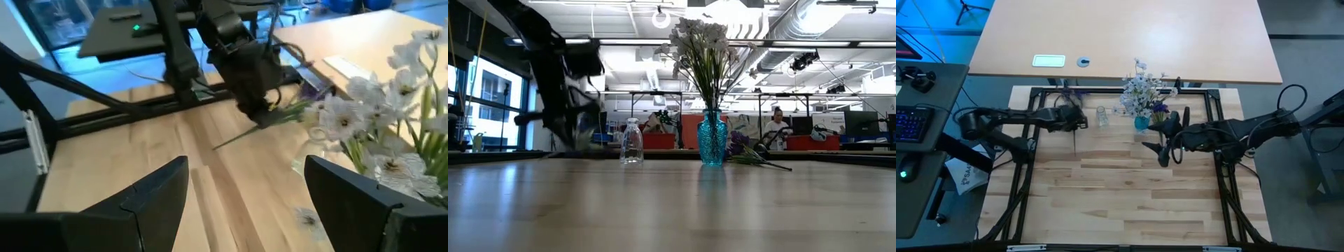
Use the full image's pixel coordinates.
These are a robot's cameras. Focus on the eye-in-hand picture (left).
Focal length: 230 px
The lateral correction needed for the purple-blossomed sprig at pixel (296,110) is to the right.
